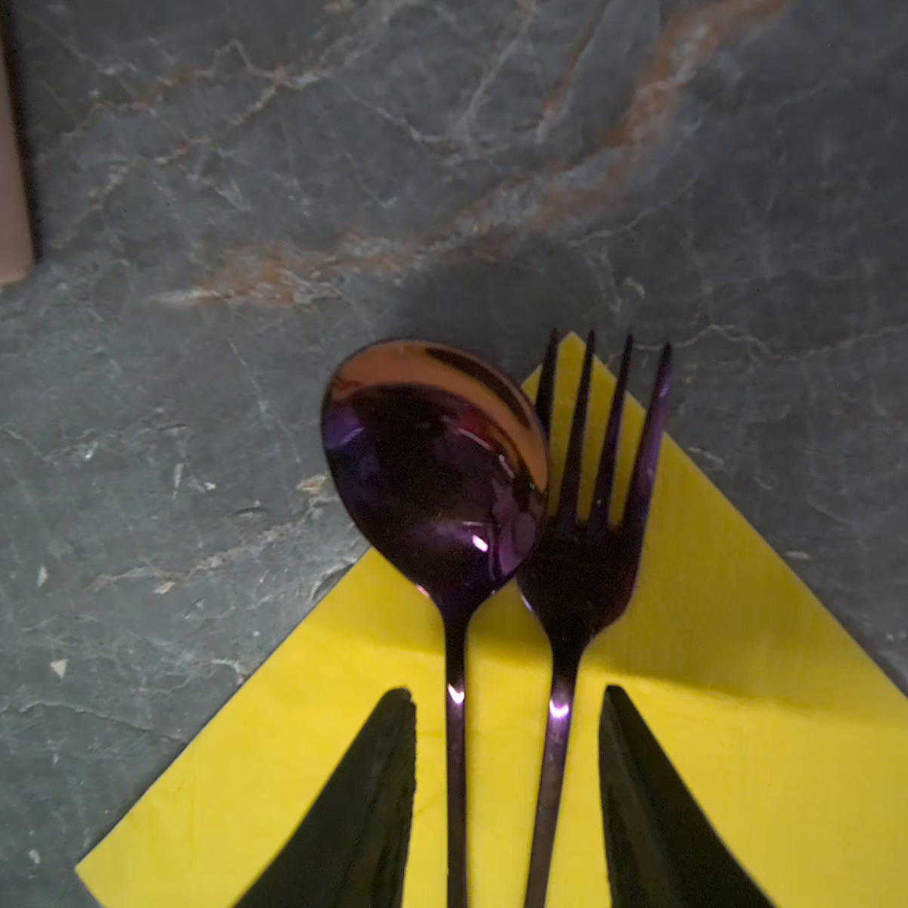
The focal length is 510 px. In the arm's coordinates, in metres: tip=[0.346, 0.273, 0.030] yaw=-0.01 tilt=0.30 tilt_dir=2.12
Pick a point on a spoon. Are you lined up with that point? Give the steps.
Spoon: at (434, 463)
Going straight down, the gripper lands at: (512, 671)
Offset right in the image ≈ -0.008 m
Offset up in the image ≈ 0.049 m
Image right, in the arm's axes = (cos(yaw), sin(yaw)) = (cos(-0.01), sin(-0.01)) = (1.000, -0.010)
Image up, in the arm's axes = (-sin(yaw), cos(yaw)) = (0.010, 1.000)
Move = offset right × image right + offset up × image up = -0.008 × (1.000, -0.010) + 0.049 × (0.010, 1.000) = (-0.008, 0.049) m
New position = tip + move = (0.346, 0.273) + (-0.008, 0.049) = (0.338, 0.322) m
Length of the move = √((-0.008)² + 0.049²) = 0.050 m
Lined up (within 0.02 m)? 0.050 ≥ 0.02, so no
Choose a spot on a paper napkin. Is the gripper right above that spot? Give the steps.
Paper napkin: at (775, 747)
Going straight down, the gripper lands at: (512, 671)
Offset right in the image ≈ 0.055 m
Offset up in the image ≈ -0.011 m
Image right, in the arm's axes = (cos(yaw), sin(yaw)) = (cos(-0.01), sin(-0.01)) = (1.000, -0.010)
Image up, in the arm's axes = (-sin(yaw), cos(yaw)) = (0.010, 1.000)
Move = offset right × image right + offset up × image up = 0.055 × (1.000, -0.010) + (-0.011) × (0.010, 1.000) = (0.055, -0.012) m
New position = tip + move = (0.346, 0.273) + (0.055, -0.012) = (0.401, 0.261) m
Length of the move = √(0.055² + (-0.012)²) = 0.056 m
Lined up (within 0.02 m)? 0.056 ≥ 0.02, so no
